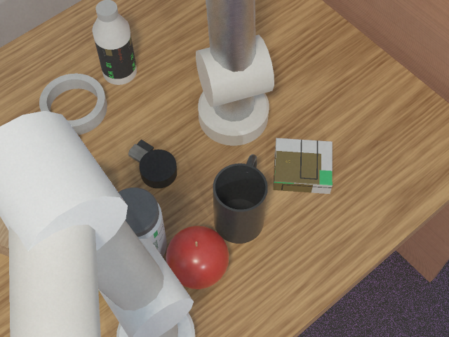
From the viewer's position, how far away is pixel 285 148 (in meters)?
0.988

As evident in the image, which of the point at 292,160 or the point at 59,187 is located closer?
the point at 59,187

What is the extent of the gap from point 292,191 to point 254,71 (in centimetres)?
18.5

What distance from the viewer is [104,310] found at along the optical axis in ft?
2.939

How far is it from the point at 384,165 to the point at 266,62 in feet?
0.793

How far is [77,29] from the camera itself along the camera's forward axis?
1.132m

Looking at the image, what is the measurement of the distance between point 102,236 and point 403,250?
1308mm

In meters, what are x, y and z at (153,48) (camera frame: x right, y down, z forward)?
(-0.114, -0.195, 1.114)

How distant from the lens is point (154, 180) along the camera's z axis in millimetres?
968

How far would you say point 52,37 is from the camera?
112.4 centimetres

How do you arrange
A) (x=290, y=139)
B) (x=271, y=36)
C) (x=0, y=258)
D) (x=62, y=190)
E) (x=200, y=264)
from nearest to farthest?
(x=62, y=190) < (x=200, y=264) < (x=0, y=258) < (x=290, y=139) < (x=271, y=36)

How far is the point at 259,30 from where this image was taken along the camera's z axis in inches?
44.57

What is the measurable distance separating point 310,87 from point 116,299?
55.7 cm

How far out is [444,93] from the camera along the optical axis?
3.955ft

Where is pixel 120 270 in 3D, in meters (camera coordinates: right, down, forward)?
(-0.086, 0.084, 0.568)

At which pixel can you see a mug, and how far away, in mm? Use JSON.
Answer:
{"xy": [240, 195], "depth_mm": 964}

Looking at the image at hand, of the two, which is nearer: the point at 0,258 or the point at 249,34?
the point at 249,34

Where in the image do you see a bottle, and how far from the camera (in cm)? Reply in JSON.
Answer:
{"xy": [114, 44], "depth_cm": 99.4}

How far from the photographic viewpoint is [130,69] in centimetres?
106.1
